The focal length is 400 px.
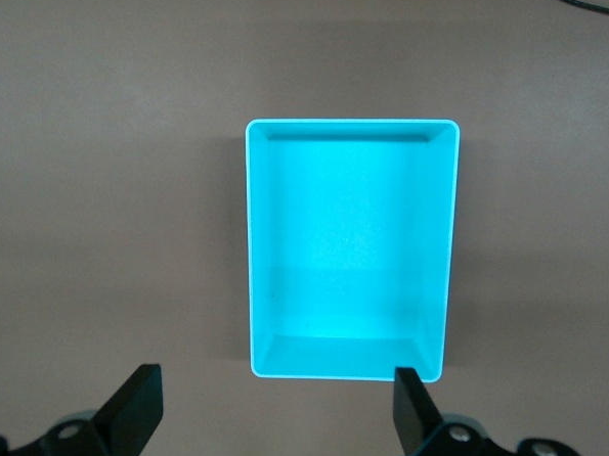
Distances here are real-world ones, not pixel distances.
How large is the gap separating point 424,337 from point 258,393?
271 mm

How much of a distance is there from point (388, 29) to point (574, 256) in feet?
1.336

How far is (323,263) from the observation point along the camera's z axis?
0.574 meters

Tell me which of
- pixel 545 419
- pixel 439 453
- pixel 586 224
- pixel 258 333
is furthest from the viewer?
pixel 545 419

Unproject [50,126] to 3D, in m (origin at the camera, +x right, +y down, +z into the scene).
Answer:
(-0.364, -0.146, 0.568)

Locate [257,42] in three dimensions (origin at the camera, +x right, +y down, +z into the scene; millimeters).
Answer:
(-63, -249, 530)

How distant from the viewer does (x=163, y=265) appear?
23.35 inches

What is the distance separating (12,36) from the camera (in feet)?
1.801

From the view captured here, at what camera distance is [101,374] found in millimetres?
632

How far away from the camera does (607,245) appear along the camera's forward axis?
1.794 ft

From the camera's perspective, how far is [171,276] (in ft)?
1.952

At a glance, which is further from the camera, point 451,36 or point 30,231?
point 30,231

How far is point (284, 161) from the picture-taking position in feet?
1.814

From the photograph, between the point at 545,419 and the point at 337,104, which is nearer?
the point at 337,104

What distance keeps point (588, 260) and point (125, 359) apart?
708 millimetres

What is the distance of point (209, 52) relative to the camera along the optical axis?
536mm

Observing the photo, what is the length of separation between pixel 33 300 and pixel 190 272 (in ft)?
0.855

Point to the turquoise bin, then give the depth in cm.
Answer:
[351,252], 56.9 cm
